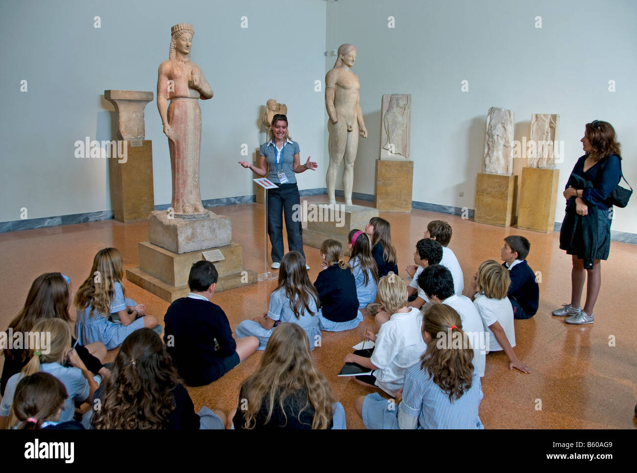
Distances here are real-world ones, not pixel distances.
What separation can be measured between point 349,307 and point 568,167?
226 inches

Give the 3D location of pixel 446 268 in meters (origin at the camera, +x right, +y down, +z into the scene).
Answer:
(0.88, 0.22, 3.57)

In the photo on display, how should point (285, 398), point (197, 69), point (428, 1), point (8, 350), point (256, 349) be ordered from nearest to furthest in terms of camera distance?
point (285, 398) → point (8, 350) → point (256, 349) → point (197, 69) → point (428, 1)

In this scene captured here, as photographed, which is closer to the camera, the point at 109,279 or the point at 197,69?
the point at 109,279

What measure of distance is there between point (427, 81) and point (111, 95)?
576 centimetres

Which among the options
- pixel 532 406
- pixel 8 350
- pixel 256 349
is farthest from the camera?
pixel 256 349

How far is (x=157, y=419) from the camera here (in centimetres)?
233

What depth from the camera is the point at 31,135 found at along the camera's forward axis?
313 inches

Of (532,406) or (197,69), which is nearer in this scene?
(532,406)

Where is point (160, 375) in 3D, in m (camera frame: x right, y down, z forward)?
(-0.73, 0.64, 2.39)

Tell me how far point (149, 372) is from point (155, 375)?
29mm

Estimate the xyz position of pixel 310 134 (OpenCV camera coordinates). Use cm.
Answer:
(-18, -238, 1202)

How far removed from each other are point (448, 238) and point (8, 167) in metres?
6.64

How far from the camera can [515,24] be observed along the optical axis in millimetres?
8719

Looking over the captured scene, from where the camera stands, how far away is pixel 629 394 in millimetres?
3523

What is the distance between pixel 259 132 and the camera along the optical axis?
427 inches

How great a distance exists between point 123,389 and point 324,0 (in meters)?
11.1

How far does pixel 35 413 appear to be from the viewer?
2107 millimetres

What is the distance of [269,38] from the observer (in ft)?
35.2

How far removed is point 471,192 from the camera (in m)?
9.80

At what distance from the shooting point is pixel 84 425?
109 inches

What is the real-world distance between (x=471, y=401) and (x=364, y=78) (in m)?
9.53

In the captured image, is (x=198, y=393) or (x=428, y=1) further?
(x=428, y=1)
